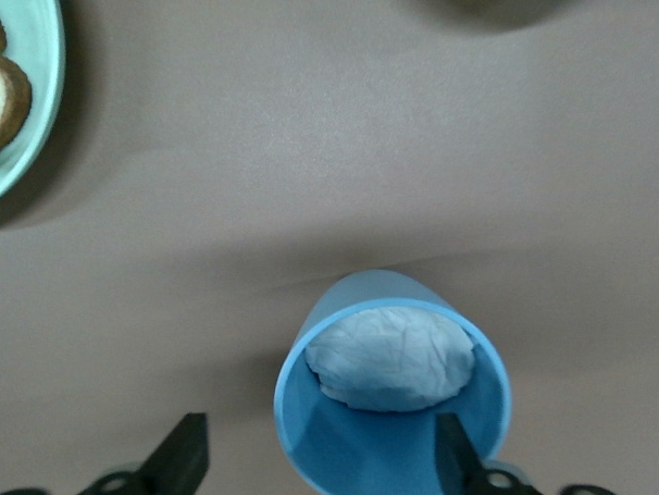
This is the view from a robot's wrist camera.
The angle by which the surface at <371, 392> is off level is 13 deg.
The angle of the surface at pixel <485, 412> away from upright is 2 deg.
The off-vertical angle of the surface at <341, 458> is 3 deg.
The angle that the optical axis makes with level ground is 82 deg.
